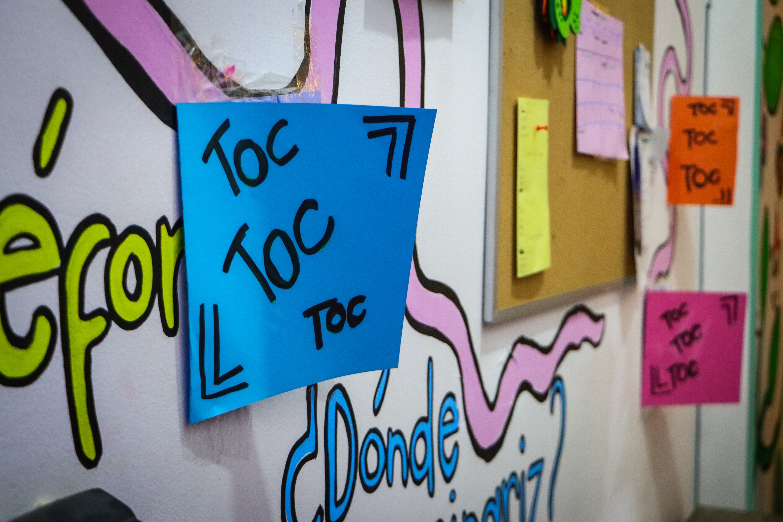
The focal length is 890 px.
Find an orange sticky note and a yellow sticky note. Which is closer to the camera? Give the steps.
Orange sticky note: at (702, 150), depth ≈ 139.9 cm
Yellow sticky note: at (532, 185), depth ≈ 99.7 cm
Compare the depths: 99.7 < 139.9
Answer: yellow sticky note
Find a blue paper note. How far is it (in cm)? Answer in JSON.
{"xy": [297, 243], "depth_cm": 70.1}
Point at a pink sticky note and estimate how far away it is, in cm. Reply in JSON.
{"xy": [692, 347], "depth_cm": 138.3}
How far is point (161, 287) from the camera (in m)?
0.664
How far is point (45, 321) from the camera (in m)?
0.614
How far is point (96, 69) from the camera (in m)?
0.626
